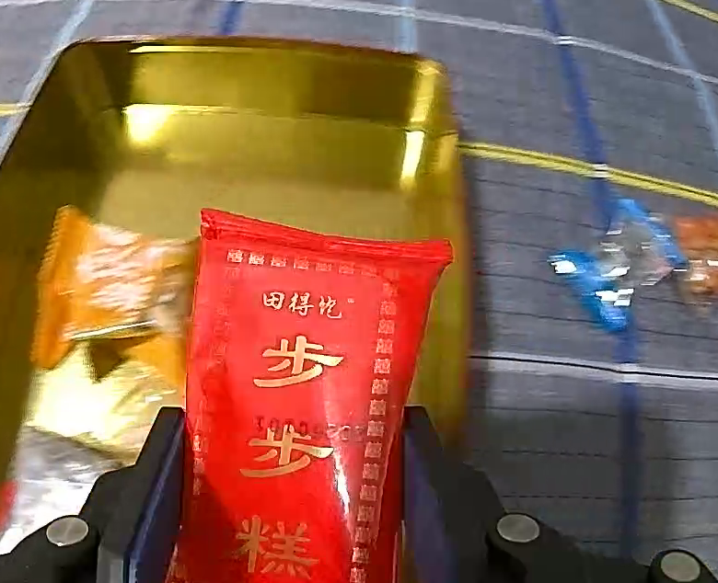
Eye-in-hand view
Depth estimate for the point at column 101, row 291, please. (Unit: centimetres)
About 19 centimetres.
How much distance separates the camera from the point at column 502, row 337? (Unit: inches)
About 9 inches.
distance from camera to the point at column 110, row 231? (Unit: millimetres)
About 195 millimetres.
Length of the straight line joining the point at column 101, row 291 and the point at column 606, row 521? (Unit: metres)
About 0.21 metres.
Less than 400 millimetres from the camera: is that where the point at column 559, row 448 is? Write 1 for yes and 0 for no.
1
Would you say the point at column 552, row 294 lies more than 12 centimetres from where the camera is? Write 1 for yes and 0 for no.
1
